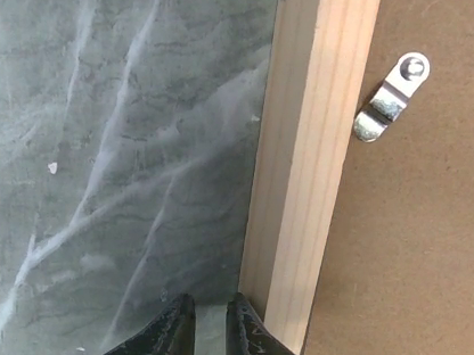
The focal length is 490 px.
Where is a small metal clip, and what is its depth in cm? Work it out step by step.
Location: (408, 74)
Edge pixels: (360, 138), (423, 56)
Size in the image = √((423 − 360)² + (138 − 56)²) = 103 px
True size ≈ 2.7 cm
Distance = focal length × true size ÷ size in the image = 490 × 2.7 ÷ 103 = 12.8 cm
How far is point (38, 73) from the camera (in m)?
0.107
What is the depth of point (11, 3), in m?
0.099
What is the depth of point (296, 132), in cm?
11.6
